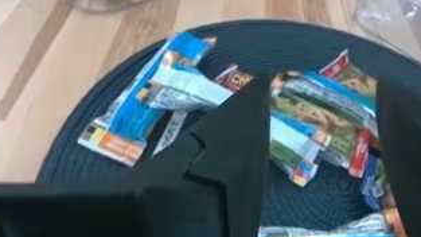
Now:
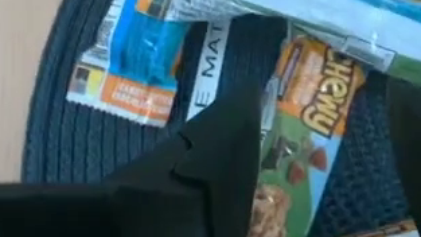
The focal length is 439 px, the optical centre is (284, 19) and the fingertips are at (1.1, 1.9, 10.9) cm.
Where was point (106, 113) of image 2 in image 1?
[99, 153]
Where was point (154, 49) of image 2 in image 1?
[139, 120]
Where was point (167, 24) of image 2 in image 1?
[150, 109]
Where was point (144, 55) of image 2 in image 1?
[133, 123]
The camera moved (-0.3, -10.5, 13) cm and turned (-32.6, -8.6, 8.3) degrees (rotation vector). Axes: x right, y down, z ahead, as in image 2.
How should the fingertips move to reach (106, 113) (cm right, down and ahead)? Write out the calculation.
Same point in image 1: (99, 153)
Lens distortion: small
Corrected for the turn = (99, 153) rotated by (32.6, 8.6, -8.3) degrees = (178, -84)
Disparity in y = -84 - 113 = -197 px
Pixels from centre = -84 - 19 = -103 px
Depth = (focal length * move down - pixels from centre * move ahead) / disparity = (439 * (-10.5) - (-103) * 13) / (-197) = (-4609.5 - (-1339)) / (-197) = -3270.5 / (-197) = 16.6 cm
Right of the camera = (x - centre x) * depth / focal length = (106 - 284) * 16.6 / 439 = -6.7 cm
Down from the camera = (y - centre y) * depth / focal length = (113 - 19) * 16.6 / 439 = 3.6 cm
Offset = (right, down, depth) - fingertips = (-6.7, 3.6, 16.6) - (1.1, 1.9, 10.9) = (-7.8, 1.7, 5.7) cm
Between the fingers? no
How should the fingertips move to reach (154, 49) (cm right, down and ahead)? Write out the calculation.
Same point in image 1: (139, 120)
Lens distortion: small
Corrected for the turn = (139, 120) rotated by (32.6, 8.6, -8.3) degrees = (205, -121)
Disparity in y = -121 - 49 = -170 px
Pixels from centre = -121 - 19 = -140 px
Depth = (focal length * move down - pixels from centre * move ahead) / disparity = (439 * (-10.5) - (-140) * 13) / (-170) = (-4609.5 - (-1820)) / (-170) = -2789.5 / (-170) = 16.4 cm
Right of the camera = (x - centre x) * depth / focal length = (154 - 284) * 16.4 / 439 = -4.9 cm
Down from the camera = (y - centre y) * depth / focal length = (49 - 19) * 16.4 / 439 = 1.1 cm
Offset = (right, down, depth) - fingertips = (-4.9, 1.1, 16.4) - (1.1, 1.9, 10.9) = (-6.0, -0.8, 5.5) cm
Between the fingers? no
